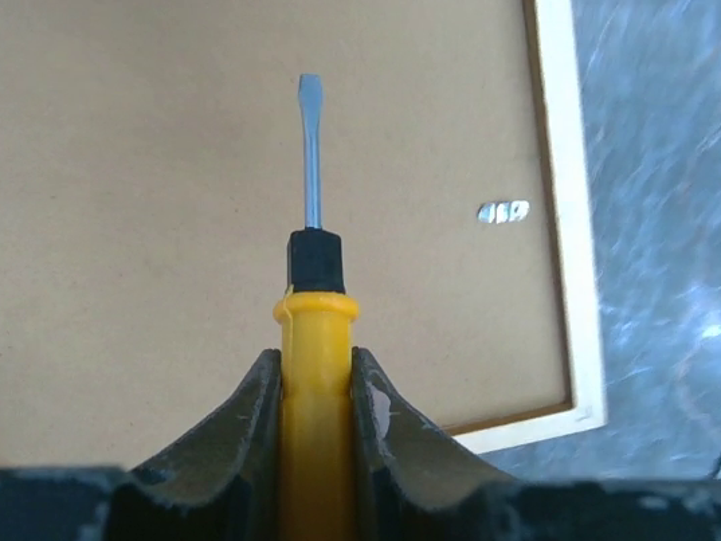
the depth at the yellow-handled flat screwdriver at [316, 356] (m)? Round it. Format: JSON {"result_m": 0.12}
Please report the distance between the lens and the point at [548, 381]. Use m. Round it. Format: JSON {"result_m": 0.31}
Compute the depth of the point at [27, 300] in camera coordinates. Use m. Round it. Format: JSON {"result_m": 0.27}
